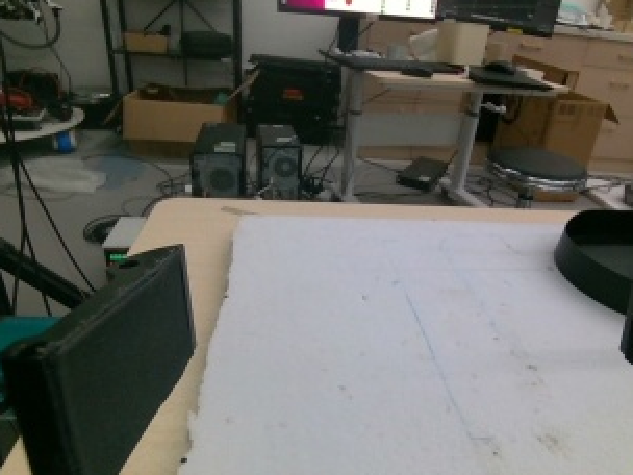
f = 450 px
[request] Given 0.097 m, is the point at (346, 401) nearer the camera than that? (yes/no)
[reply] No.
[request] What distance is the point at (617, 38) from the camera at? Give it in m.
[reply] Approx. 2.44 m.
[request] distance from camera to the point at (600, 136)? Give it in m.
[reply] Approx. 2.70 m.
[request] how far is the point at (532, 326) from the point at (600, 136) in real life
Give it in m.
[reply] Approx. 3.00 m.
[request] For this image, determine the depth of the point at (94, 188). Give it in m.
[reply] Approx. 2.11 m.
